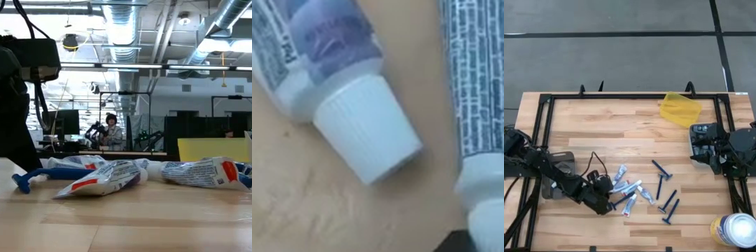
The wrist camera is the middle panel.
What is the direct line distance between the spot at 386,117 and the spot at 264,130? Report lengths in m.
Approximately 0.032m
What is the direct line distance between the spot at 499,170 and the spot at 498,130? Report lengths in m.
Approximately 0.009m
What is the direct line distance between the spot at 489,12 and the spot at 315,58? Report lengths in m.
Approximately 0.041m
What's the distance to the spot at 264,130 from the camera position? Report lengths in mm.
Approximately 130mm
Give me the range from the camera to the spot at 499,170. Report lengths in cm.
Approximately 10.9cm
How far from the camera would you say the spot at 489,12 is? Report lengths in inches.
Approximately 4.8in
